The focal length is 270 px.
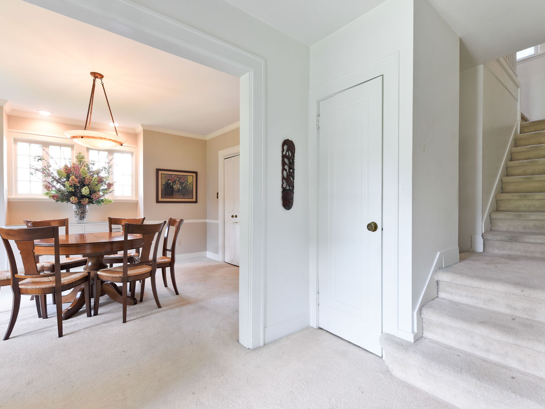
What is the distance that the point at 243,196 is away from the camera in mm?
2252

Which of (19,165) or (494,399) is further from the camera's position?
(19,165)

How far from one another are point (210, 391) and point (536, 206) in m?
3.90

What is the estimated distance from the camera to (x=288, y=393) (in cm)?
165

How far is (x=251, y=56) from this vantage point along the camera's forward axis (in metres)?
2.14

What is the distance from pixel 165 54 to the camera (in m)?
2.76

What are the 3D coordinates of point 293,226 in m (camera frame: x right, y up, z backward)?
(0.19, -0.20, -2.45)

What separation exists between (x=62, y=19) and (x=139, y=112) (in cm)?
234

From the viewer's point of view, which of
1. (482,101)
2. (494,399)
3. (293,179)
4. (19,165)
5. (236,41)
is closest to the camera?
(494,399)

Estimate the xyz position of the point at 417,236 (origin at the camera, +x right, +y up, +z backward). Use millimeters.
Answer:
(1037, -231, -1917)

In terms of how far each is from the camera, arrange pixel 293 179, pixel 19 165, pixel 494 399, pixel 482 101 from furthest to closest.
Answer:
pixel 19 165 → pixel 482 101 → pixel 293 179 → pixel 494 399

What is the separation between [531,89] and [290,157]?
600cm

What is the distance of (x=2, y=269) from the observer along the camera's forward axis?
3907mm

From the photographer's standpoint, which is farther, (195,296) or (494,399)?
(195,296)

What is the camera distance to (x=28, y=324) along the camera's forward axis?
8.67ft

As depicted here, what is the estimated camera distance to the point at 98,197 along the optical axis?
3803mm

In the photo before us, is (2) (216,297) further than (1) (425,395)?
Yes

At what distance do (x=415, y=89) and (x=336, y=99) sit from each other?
650mm

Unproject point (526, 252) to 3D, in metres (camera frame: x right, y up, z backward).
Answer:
(2.52, -0.48, -2.65)

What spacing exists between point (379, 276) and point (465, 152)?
2.13m

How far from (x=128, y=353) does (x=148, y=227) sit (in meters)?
1.17

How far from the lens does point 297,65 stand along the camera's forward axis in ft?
8.15

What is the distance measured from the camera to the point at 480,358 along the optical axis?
5.48 ft
